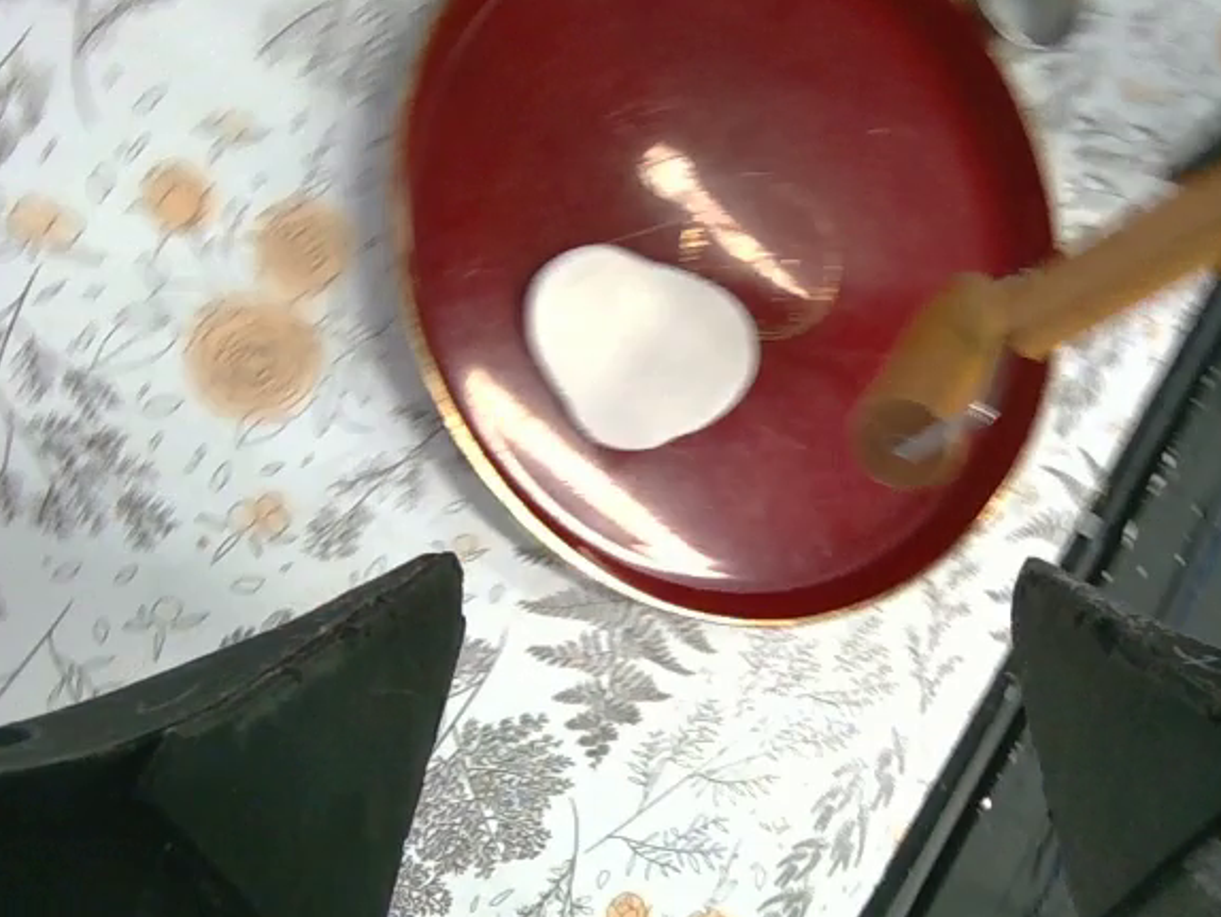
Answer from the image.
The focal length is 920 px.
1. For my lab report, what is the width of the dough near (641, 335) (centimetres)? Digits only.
9.3
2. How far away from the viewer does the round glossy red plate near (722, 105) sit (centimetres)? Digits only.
37.9
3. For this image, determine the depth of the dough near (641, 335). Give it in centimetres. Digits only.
35.2
